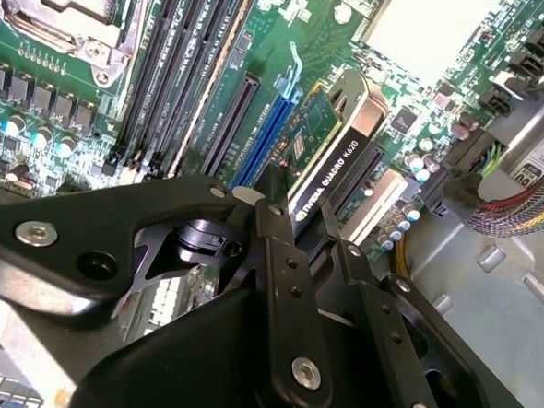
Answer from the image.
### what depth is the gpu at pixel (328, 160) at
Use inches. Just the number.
5.1

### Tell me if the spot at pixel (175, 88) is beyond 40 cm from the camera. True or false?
false

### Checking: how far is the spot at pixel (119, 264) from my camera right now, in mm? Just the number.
69

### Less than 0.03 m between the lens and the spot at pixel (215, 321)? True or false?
false

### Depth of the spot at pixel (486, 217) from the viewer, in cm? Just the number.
15.6

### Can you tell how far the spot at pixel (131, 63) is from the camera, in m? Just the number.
0.182

